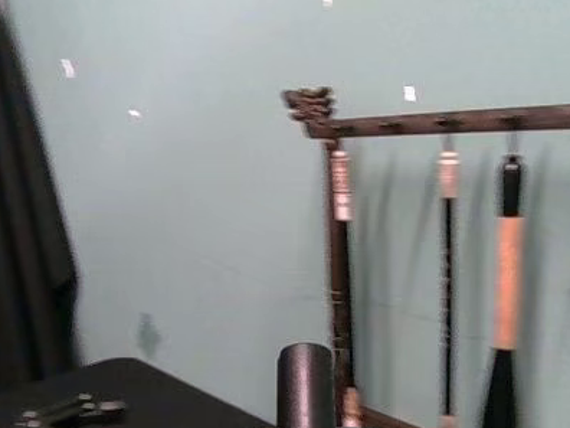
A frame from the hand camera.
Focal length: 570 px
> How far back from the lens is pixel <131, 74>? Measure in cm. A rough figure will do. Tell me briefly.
Approximately 75 centimetres.
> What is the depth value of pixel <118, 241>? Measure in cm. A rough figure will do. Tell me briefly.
Estimated at 85 centimetres.
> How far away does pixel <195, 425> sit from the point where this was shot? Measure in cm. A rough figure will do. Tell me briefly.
I'd say 65 centimetres.
